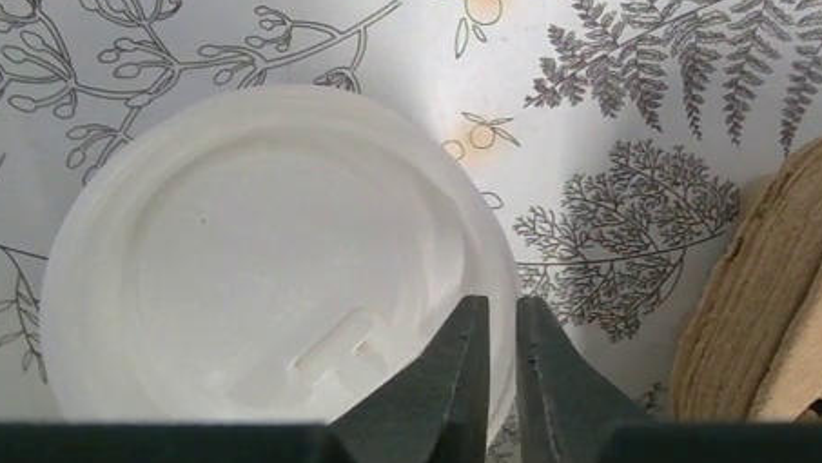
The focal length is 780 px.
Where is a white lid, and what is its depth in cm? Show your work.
Pixel: (280, 240)
Endpoints: (53, 248), (514, 265)
Apparent size = √((514 − 53)² + (265 − 248)²) = 461 px
Physical size ≈ 10.8 cm
Depth = focal length × physical size ÷ apparent size = 780 × 10.8 ÷ 461 = 18.3 cm
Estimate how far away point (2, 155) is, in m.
0.18
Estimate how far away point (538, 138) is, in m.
0.21
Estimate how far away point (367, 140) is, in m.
0.18
